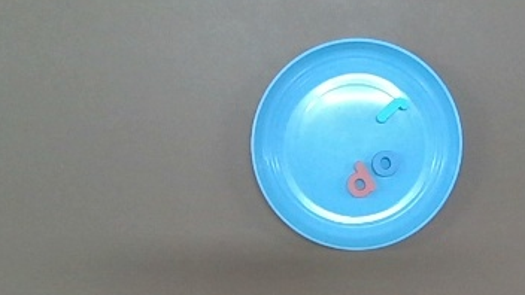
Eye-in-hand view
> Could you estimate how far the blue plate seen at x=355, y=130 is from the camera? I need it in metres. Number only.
0.559
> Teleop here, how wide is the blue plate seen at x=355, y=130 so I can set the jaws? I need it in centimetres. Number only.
19.6
